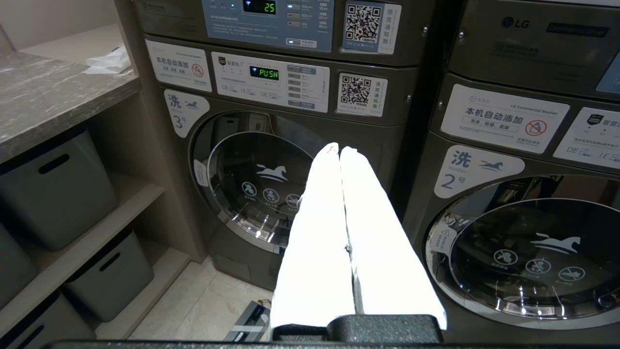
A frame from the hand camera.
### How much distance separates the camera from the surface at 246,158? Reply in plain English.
From the viewpoint of this photo, the surface at 246,158 is 36.2 inches away.

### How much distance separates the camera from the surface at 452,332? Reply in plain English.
From the viewpoint of this photo, the surface at 452,332 is 41.6 inches away.

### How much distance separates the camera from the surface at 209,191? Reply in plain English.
From the viewpoint of this photo, the surface at 209,191 is 41.4 inches away.

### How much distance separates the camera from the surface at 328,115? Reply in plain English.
From the viewpoint of this photo, the surface at 328,115 is 28.3 inches away.

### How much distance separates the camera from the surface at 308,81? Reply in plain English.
From the viewpoint of this photo, the surface at 308,81 is 26.8 inches away.

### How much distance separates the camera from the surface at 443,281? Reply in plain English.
From the viewpoint of this photo, the surface at 443,281 is 36.1 inches away.

